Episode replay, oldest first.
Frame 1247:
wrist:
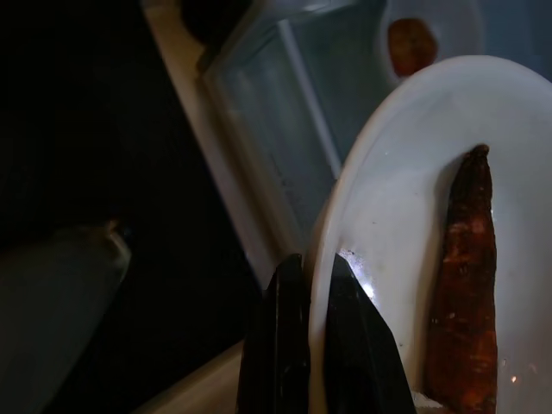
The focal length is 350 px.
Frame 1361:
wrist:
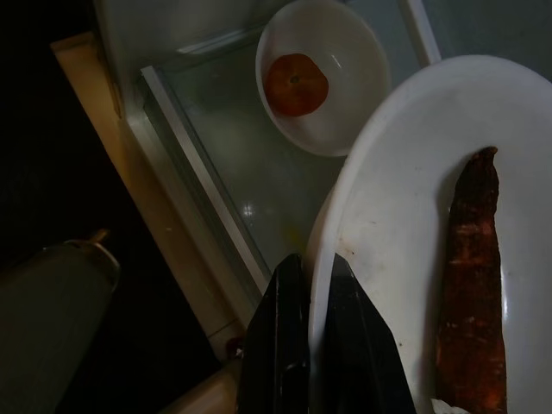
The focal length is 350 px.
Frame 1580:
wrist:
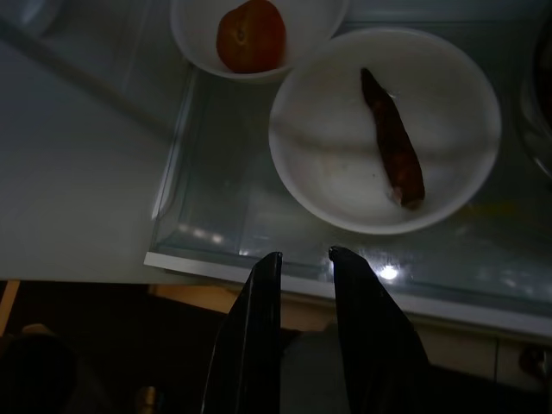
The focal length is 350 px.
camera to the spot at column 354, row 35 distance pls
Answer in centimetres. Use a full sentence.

By my estimate, the spot at column 354, row 35 is 25.6 cm from the camera.

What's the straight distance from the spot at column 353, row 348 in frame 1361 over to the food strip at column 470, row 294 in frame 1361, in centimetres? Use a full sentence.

Taking depth into account, the spot at column 353, row 348 in frame 1361 and the food strip at column 470, row 294 in frame 1361 are 8.4 cm apart.

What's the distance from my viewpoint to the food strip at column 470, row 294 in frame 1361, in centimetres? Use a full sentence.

Looking through the camera, the food strip at column 470, row 294 in frame 1361 is about 13.0 cm away.

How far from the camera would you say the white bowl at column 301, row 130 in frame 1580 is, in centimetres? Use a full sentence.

Relative to the camera, the white bowl at column 301, row 130 in frame 1580 sits at a depth of 27.9 cm.

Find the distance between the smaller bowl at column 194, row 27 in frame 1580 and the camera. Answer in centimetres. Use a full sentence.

By my estimate, the smaller bowl at column 194, row 27 in frame 1580 is 30.9 cm from the camera.

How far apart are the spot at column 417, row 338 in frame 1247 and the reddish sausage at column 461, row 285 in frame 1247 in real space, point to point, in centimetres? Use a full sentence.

The spot at column 417, row 338 in frame 1247 and the reddish sausage at column 461, row 285 in frame 1247 are 2.5 cm apart.

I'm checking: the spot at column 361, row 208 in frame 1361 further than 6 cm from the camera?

Yep

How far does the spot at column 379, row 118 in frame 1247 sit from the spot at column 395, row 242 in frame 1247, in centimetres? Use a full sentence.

Measured point to point, the spot at column 395, row 242 in frame 1247 and the spot at column 379, row 118 in frame 1247 are 5.8 cm apart.

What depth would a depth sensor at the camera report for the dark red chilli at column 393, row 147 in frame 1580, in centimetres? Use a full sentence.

Relative to the camera, the dark red chilli at column 393, row 147 in frame 1580 sits at a depth of 26.1 cm.

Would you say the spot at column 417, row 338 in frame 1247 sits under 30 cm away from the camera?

Yep

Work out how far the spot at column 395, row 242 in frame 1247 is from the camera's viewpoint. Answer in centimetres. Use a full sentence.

The distance from the camera to the spot at column 395, row 242 in frame 1247 is 12.5 cm.

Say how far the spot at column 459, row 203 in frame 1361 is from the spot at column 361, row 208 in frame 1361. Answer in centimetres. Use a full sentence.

The 3D distance between the spot at column 459, row 203 in frame 1361 and the spot at column 361, row 208 in frame 1361 comes to 4.8 cm.

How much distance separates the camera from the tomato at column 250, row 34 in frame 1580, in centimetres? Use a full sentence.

The tomato at column 250, row 34 in frame 1580 appears at a camera distance of 28.2 cm.

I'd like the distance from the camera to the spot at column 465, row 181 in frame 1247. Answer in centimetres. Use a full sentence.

The photo places the spot at column 465, row 181 in frame 1247 at a depth of 13.4 cm.

